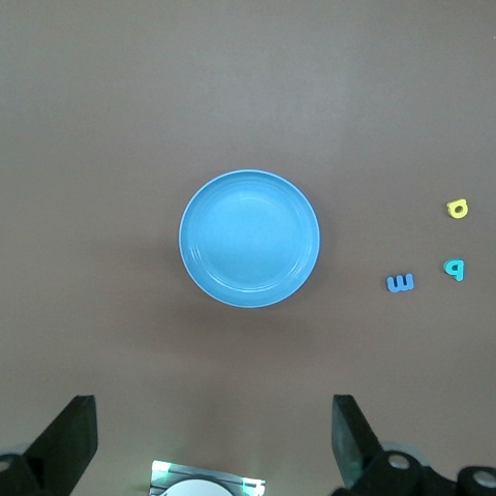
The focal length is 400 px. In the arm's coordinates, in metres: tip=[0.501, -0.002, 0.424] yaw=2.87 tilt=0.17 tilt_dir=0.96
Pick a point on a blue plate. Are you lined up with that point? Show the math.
Blue plate: pixel (250, 233)
Where the gripper would land: (250, 221)
Error right in the picture ≈ -0.001 m
Error up in the picture ≈ -0.017 m
Picture right, in the arm's axes = (cos(yaw), sin(yaw)) = (cos(2.87), sin(2.87)) = (-0.963, 0.268)
Picture up, in the arm's axes = (-sin(yaw), cos(yaw)) = (-0.268, -0.963)
Move = error right × picture right + error up × picture up = -0.001 × (-0.963, 0.268) + (-0.017) × (-0.268, -0.963) = (0.006, 0.016) m
New position = tip + move = (0.501, -0.002) + (0.006, 0.016) = (0.507, 0.014) m
Distance to move = √(0.006² + 0.016²) = 0.017 m
Lined up (within 0.02 m)? 0.017 < 0.02, so yes
